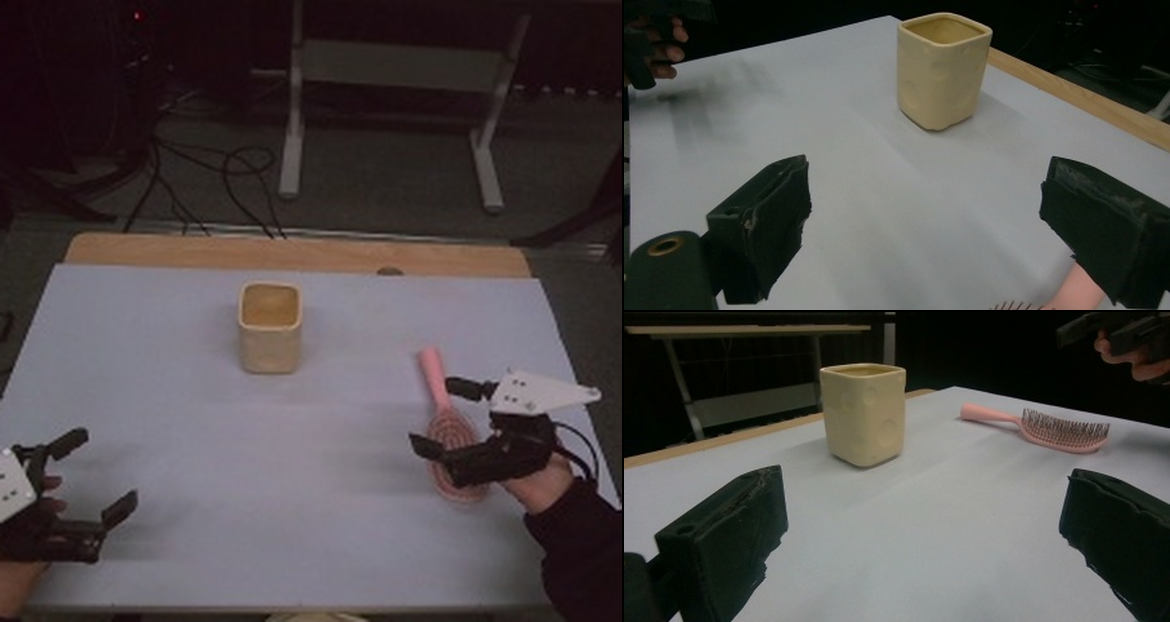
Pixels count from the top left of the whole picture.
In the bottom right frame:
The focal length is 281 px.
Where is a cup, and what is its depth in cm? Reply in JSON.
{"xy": [865, 417], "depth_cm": 30.5}
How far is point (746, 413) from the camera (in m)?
1.635
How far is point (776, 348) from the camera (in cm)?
178.1
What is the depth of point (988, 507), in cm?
27.8
